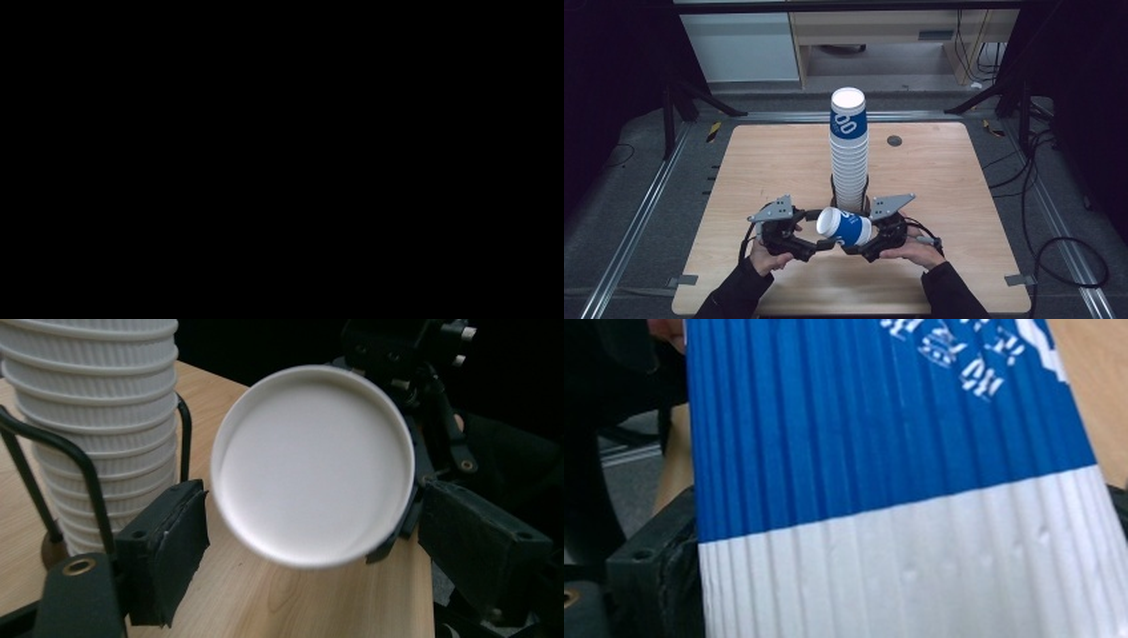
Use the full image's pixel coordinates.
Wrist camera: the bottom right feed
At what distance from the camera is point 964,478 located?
54mm

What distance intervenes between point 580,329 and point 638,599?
26.5cm

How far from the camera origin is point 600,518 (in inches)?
17.58

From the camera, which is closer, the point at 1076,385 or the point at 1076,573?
the point at 1076,573

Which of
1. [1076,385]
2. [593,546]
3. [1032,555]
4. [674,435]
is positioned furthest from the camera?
[593,546]

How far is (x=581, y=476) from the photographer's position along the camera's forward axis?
0.409m

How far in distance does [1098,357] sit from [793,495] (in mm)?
352

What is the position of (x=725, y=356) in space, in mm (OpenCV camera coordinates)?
(-18, -19, 62)

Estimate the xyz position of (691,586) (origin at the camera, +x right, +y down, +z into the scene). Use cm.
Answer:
(-2.7, 1.9, 7.3)

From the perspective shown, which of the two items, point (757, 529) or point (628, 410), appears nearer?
point (757, 529)

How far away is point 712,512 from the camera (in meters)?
0.062

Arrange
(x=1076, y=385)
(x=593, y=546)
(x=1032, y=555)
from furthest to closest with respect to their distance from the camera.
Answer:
(x=593, y=546) → (x=1076, y=385) → (x=1032, y=555)

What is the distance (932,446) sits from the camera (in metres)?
0.055

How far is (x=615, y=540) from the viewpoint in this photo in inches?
18.66

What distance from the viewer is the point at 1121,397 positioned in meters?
0.283

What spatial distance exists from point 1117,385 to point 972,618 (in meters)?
0.315

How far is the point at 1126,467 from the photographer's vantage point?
0.239 meters

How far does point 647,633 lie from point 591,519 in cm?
44.4

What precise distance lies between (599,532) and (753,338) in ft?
1.557

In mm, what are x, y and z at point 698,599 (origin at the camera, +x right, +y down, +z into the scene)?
(-26, 22, 75)

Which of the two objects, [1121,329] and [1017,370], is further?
[1121,329]

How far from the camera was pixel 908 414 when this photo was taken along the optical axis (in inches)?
2.18
